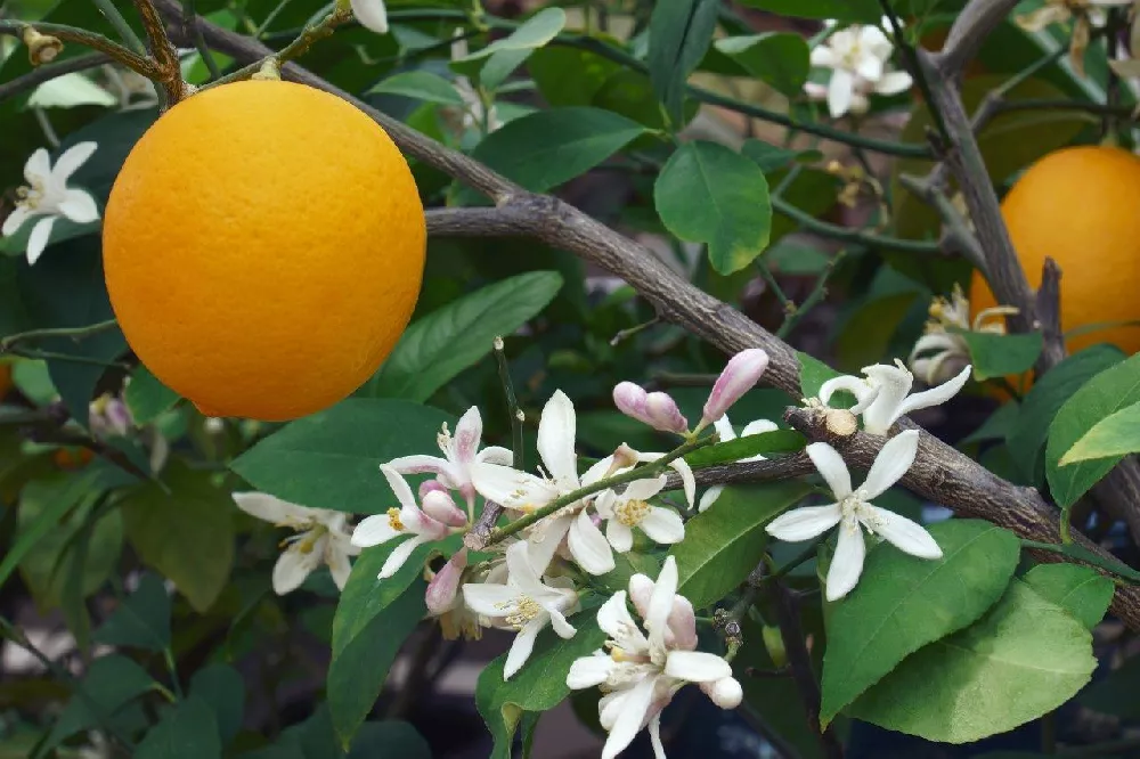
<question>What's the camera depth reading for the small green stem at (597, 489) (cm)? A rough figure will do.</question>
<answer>about 37 centimetres</answer>
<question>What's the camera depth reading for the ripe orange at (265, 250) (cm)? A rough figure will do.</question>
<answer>about 38 centimetres</answer>
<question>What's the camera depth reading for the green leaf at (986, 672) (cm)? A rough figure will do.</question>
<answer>about 38 centimetres</answer>
